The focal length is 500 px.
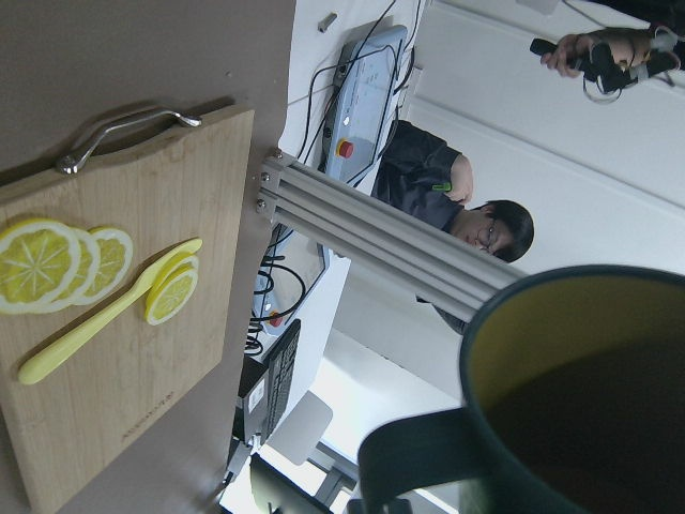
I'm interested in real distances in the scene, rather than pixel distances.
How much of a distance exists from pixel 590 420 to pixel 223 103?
353mm

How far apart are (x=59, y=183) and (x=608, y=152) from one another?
2.311 meters

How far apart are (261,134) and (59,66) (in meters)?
0.225

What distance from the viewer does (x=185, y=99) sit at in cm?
36.7

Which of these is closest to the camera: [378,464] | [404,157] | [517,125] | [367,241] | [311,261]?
[378,464]

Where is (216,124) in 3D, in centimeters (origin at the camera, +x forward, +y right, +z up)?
(38.7, -9.8, 10.5)

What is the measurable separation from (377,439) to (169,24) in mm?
304

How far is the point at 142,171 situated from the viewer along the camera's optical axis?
0.338 meters

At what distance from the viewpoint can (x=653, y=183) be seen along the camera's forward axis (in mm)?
2111

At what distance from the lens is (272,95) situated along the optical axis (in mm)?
468

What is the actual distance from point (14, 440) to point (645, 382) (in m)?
0.403

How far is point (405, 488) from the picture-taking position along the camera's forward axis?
0.113 m

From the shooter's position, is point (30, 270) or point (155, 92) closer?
point (30, 270)

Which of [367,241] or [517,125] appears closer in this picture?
[367,241]

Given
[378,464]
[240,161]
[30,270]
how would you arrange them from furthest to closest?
1. [240,161]
2. [30,270]
3. [378,464]

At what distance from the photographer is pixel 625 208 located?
7.194 feet

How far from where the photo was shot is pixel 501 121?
7.508ft

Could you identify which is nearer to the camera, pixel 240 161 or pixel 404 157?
pixel 240 161

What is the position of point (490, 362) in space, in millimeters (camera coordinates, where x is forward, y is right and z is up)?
(155, 46, -32)

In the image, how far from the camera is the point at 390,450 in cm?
12.1

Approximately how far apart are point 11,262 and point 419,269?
0.322 metres

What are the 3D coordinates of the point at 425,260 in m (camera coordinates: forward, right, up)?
(0.462, 0.076, -0.001)

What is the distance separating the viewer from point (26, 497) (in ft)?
1.376
